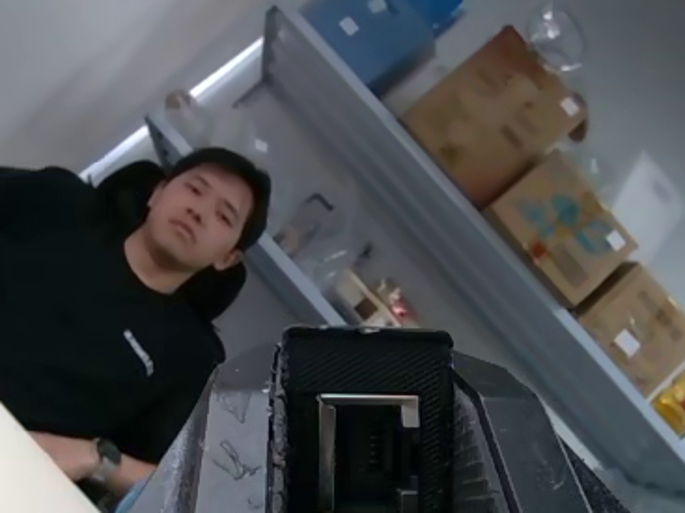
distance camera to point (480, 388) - 8.6 centimeters
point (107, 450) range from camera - 108.8 centimeters
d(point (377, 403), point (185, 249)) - 119.6 centimeters
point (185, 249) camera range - 125.1 centimeters
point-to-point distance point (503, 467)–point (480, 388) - 1.5 centimeters
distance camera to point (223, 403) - 8.2 centimeters
